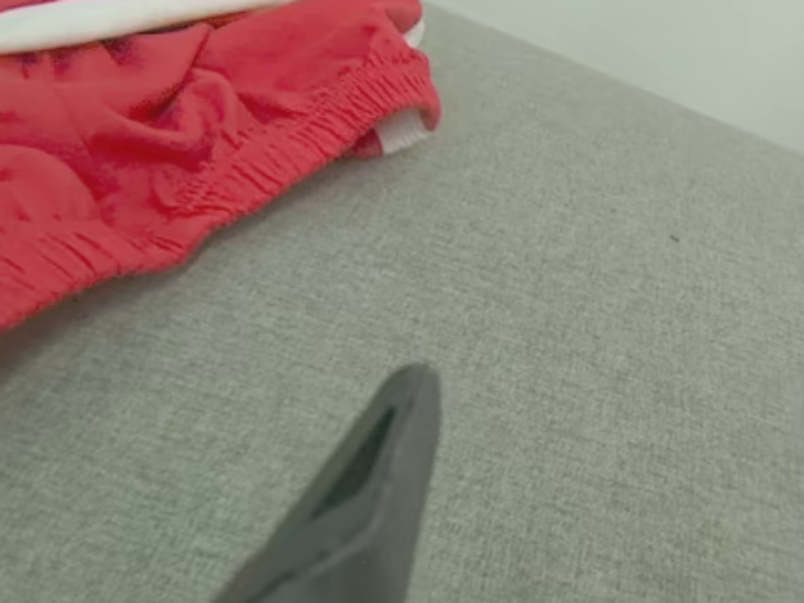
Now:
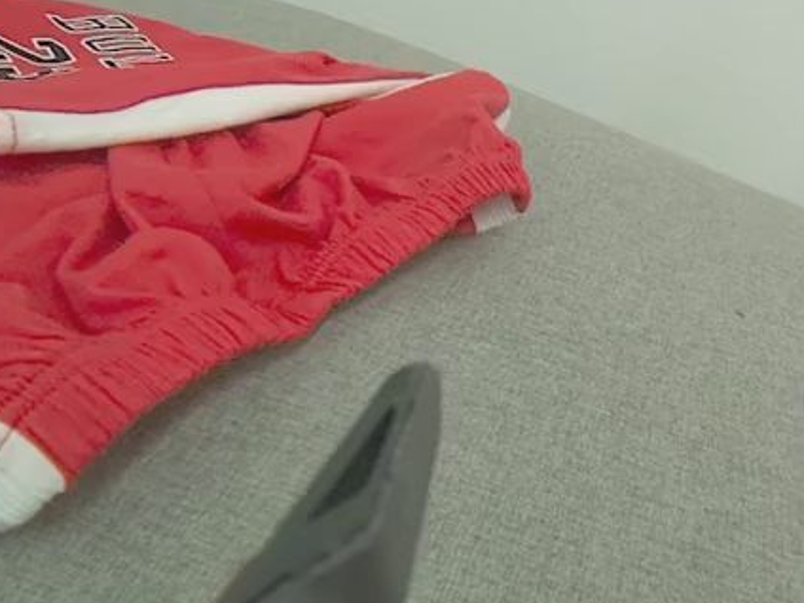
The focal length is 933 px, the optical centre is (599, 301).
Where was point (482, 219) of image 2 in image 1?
[388, 138]
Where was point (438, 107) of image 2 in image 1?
[338, 17]
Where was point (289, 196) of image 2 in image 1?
[165, 113]
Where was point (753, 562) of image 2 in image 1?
[679, 496]
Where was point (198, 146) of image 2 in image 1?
[63, 61]
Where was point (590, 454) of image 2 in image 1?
[503, 386]
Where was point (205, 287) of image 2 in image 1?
[57, 210]
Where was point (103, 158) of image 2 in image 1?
out of view
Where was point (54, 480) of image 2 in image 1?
out of view
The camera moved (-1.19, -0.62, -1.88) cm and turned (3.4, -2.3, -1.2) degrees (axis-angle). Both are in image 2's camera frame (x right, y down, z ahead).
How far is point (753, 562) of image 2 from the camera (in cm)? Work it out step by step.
Match in image 1: (679, 496)
Lens distortion: small
Without the rotation = (679, 496) rotated by (-3.4, 2.3, 1.2) degrees = (714, 558)
Parallax in x = 714 - 753 = -39 px
Pixels from centre = 714 - 599 = 115 px
Depth = (focal length * move right - pixels from centre * move ahead) / parallax = (933 * (-1.19) - 115 * (-1.88)) / (-39) = (-1110.27 - (-216.2)) / (-39) = -894.07 / (-39) = 22.9 cm
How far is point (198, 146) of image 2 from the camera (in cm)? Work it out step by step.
Match in image 1: (63, 61)
Lens distortion: small
Without the rotation = (63, 61) rotated by (-3.4, 2.3, 1.2) degrees = (123, 113)
Parallax in x = 123 - 198 = -75 px
Pixels from centre = 123 - 599 = -476 px
Depth = (focal length * move right - pixels from centre * move ahead) / parallax = (933 * (-1.19) - (-476) * (-1.88)) / (-75) = (-1110.27 - 894.88) / (-75) = -2005.15 / (-75) = 26.7 cm
